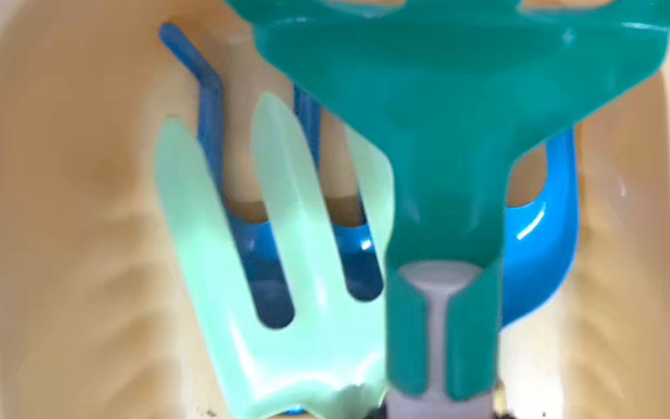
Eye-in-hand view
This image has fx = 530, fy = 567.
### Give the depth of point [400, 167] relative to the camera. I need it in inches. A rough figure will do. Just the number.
3

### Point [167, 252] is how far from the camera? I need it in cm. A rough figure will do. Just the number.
19

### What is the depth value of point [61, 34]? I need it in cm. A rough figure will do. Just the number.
14

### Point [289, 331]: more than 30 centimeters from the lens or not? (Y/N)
N.

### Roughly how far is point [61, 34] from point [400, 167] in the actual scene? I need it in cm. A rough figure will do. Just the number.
10

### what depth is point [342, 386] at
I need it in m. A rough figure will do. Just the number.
0.17

